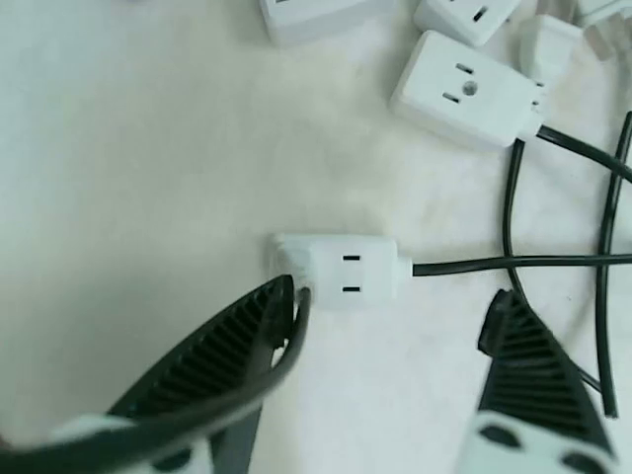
viewer distance to the loose white plug at (548, 44) ... 17.5 cm
direct distance pixel (187, 164)–the loose white plug at (548, 44) ... 15.1 cm
the small socket at (351, 272) camera depth ... 17.3 cm
pixel (455, 405) camera distance ... 19.2 cm
